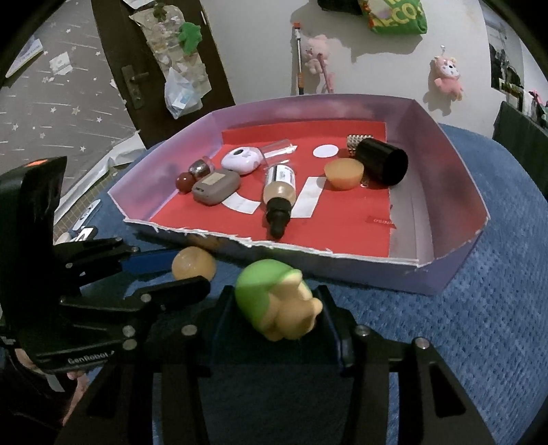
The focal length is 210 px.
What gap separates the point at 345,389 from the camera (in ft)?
0.28

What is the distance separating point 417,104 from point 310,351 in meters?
0.26

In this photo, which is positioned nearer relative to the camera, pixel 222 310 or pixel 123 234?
pixel 222 310

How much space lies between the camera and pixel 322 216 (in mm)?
165

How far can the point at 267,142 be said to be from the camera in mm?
293

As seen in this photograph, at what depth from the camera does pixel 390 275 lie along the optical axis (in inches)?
3.78

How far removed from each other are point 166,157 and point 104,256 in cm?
17.3

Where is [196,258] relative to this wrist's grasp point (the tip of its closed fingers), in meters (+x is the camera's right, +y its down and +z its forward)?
(-0.059, -0.021, 0.017)

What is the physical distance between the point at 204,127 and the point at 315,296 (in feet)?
1.02

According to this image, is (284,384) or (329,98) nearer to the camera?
(284,384)

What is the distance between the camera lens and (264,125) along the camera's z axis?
27.6cm

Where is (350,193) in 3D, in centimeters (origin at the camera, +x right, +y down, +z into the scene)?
(6.8, -3.9, 17.6)

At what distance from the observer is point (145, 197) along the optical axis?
22.6 cm

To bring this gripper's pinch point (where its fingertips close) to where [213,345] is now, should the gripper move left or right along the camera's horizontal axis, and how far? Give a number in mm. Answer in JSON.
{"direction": "left", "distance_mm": 25}

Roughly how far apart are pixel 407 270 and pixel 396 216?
0.256ft

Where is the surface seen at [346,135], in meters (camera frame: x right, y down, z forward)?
(0.095, -0.135, 0.241)

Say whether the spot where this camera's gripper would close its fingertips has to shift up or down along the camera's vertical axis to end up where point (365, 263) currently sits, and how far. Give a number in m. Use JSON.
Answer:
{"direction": "up", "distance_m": 0.024}

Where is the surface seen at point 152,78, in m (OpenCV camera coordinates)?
(-0.628, -0.820, 0.707)

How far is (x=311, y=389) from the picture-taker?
8.9 cm

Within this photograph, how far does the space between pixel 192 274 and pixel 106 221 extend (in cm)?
29.3

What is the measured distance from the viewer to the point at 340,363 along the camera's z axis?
6.4 centimetres

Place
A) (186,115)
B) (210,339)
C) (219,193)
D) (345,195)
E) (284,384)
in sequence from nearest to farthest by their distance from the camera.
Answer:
(210,339)
(284,384)
(345,195)
(219,193)
(186,115)

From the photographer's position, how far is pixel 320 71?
85.9cm

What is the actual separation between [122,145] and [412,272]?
102.3 cm

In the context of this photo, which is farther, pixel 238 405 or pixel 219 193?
pixel 219 193

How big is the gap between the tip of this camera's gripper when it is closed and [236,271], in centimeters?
4.0

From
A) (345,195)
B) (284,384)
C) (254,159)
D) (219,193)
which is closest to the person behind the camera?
(284,384)
